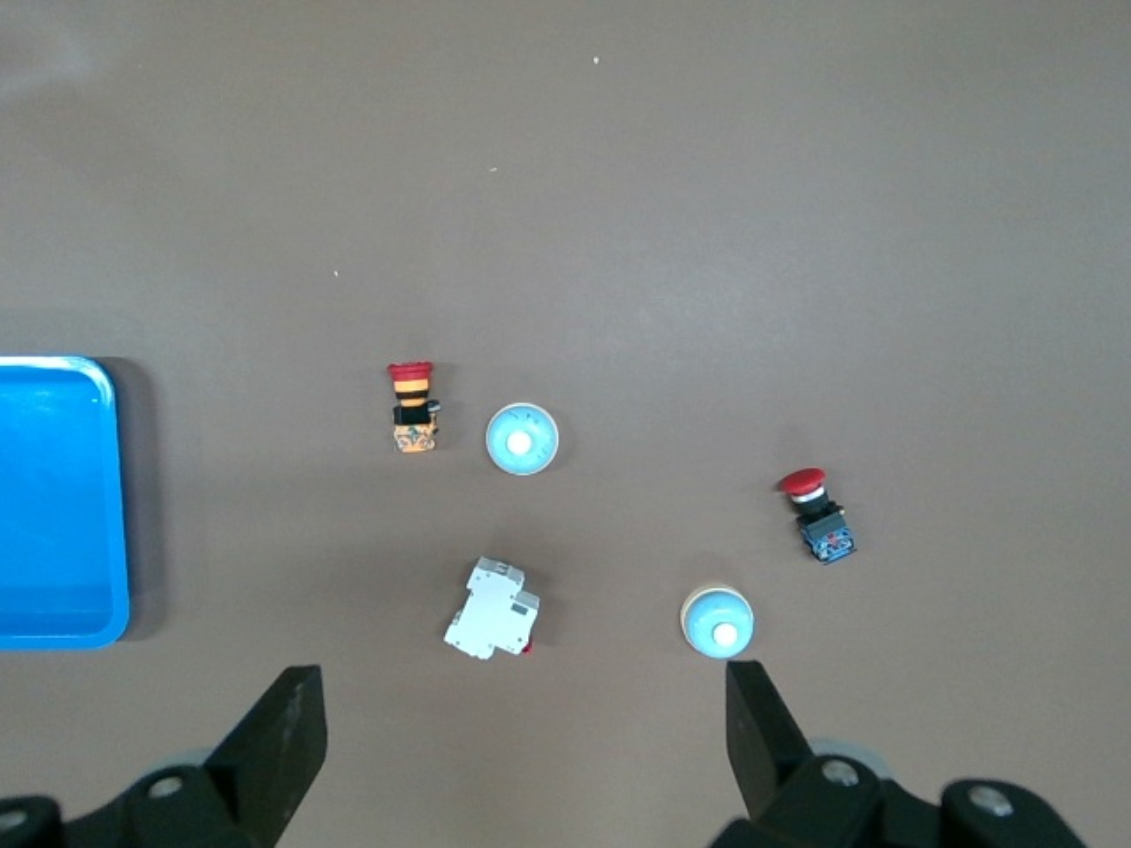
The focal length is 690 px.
Operator: How wide do my fingers need to spread to hold the white breaker near (490, 610)? In mm, please. Leave out the unit.
Robot: 63
Operator: Locate the bright-blue tray with one point.
Robot: (106, 514)
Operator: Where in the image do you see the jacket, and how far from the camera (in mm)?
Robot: no jacket visible
